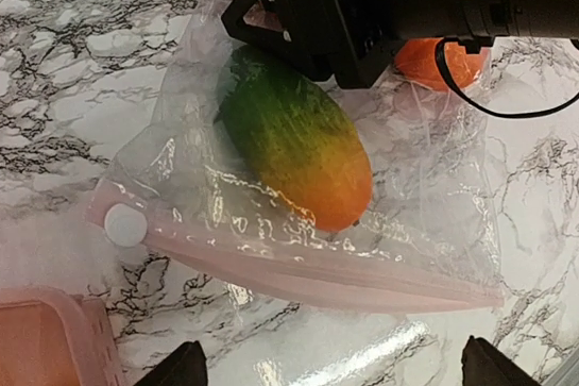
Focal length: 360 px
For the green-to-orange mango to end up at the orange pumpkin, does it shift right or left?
right
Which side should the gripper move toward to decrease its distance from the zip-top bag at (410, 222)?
right
